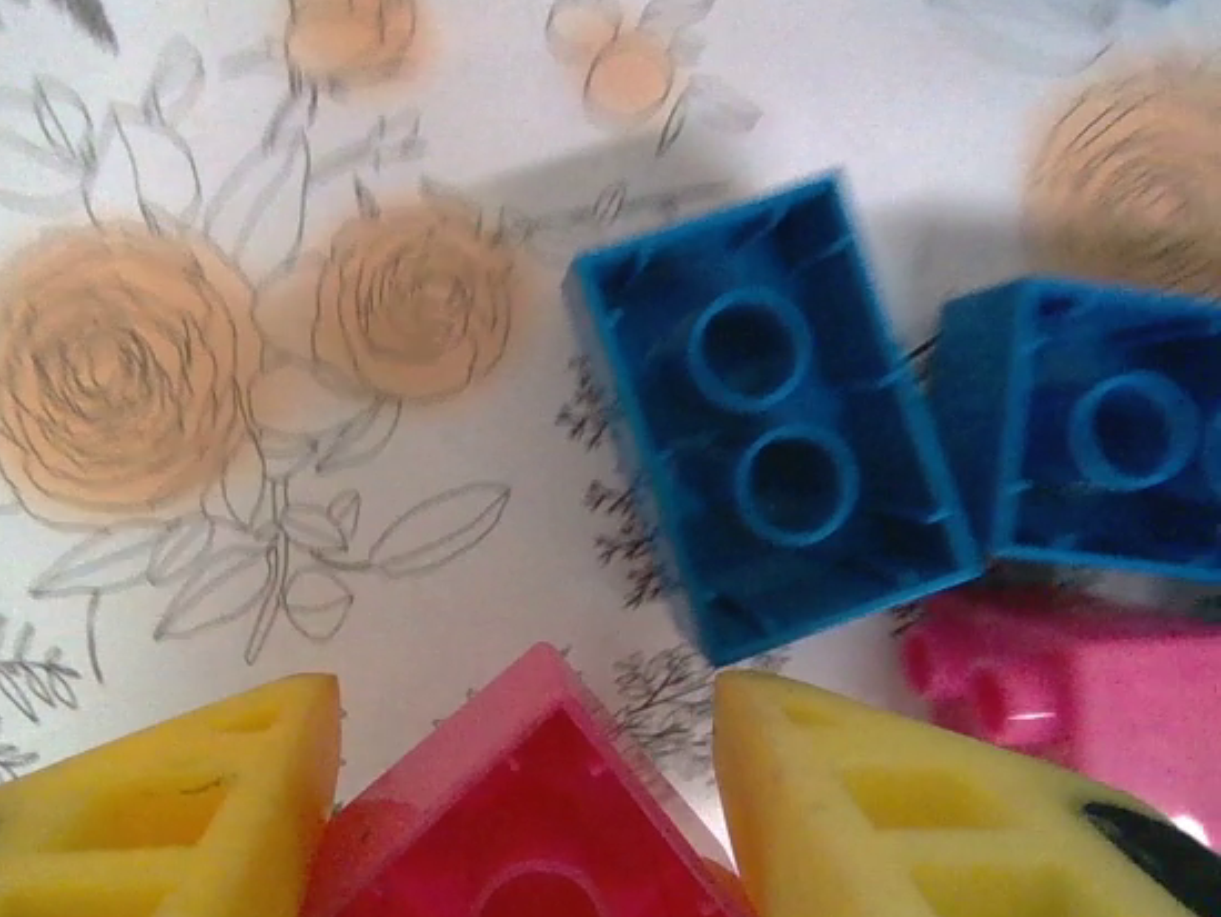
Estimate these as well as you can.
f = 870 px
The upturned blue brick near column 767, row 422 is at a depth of 9.8 cm.
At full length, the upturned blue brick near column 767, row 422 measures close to 4.7 cm.
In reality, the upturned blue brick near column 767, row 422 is 3.2 cm wide.
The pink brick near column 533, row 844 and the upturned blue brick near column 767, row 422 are 5.1 cm apart.
